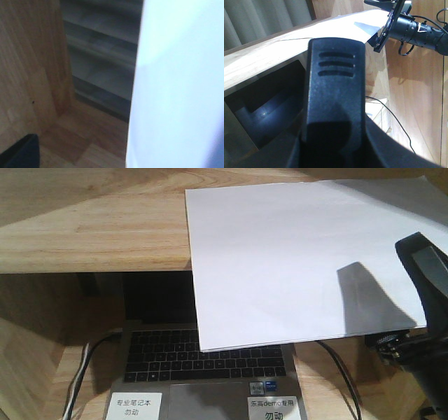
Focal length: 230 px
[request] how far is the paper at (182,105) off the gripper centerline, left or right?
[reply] The TCP must translate sideways to align with the paper at (182,105), by 2.3 cm right.
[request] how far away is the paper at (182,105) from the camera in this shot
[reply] From the lens, the paper at (182,105) is about 7.3 cm away.
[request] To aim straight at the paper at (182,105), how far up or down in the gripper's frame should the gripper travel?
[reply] The tool-frame vertical offset from the gripper line to the paper at (182,105) comes out to 4.1 cm up.
